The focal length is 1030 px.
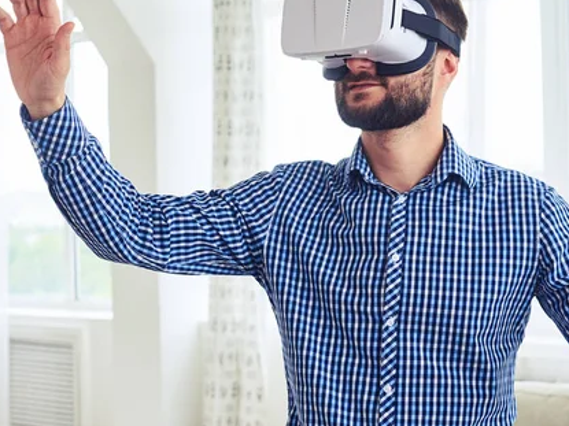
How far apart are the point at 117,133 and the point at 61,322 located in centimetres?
123

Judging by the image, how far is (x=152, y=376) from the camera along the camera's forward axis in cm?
451

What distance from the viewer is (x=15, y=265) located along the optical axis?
228 inches

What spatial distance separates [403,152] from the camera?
1.50m

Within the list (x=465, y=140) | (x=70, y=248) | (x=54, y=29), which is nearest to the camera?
(x=54, y=29)

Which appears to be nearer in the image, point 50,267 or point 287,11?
point 287,11

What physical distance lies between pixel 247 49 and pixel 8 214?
195 cm

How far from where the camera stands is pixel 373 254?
1.46 metres

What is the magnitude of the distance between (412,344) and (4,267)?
4.26 meters

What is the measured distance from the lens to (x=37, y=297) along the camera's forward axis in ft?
18.8

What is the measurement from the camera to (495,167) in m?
1.53

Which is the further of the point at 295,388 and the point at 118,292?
the point at 118,292

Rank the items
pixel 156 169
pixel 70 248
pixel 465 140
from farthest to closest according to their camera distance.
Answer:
1. pixel 70 248
2. pixel 156 169
3. pixel 465 140

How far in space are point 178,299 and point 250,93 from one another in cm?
97

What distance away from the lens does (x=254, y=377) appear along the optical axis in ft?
14.0

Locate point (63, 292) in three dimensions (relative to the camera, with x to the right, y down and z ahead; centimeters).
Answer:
(-118, 43, 563)

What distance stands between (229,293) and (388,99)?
2918mm

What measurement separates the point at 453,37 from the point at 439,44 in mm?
25

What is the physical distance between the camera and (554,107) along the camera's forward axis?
11.9 feet

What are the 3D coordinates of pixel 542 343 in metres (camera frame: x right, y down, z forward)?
(0.91, 0.46, 3.63)

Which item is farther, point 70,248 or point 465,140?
point 70,248

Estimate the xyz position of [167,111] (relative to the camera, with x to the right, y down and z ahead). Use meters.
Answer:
(-0.51, -0.44, 4.51)

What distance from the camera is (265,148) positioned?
14.0ft
